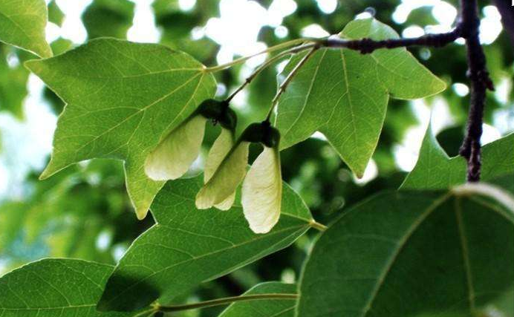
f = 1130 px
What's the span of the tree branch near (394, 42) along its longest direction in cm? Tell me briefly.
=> Estimated 3.2 cm.
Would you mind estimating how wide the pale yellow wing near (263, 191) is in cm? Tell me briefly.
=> Roughly 0.9 cm.
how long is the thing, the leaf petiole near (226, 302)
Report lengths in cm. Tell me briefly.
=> I'd put the leaf petiole near (226, 302) at 3.6 cm.
